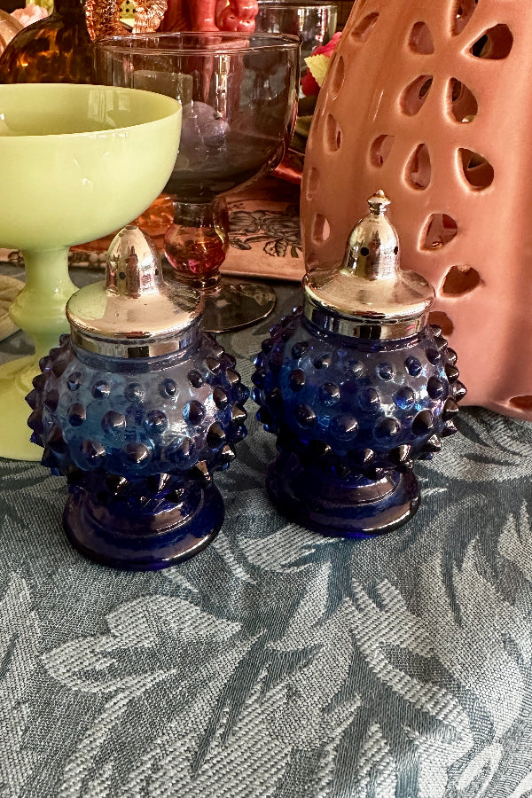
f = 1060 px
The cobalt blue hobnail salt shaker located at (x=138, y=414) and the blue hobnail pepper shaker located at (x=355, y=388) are 0.063 m apart.
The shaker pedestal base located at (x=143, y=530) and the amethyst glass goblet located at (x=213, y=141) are 0.177 m apart.
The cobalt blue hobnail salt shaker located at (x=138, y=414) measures 0.061 m across.
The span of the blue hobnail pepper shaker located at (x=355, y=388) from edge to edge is 0.060 m.
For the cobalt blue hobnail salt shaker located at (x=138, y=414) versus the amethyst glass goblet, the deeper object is the amethyst glass goblet.
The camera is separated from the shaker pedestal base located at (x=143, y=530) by 0.322 m.
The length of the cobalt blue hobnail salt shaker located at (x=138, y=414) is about 0.097 m.
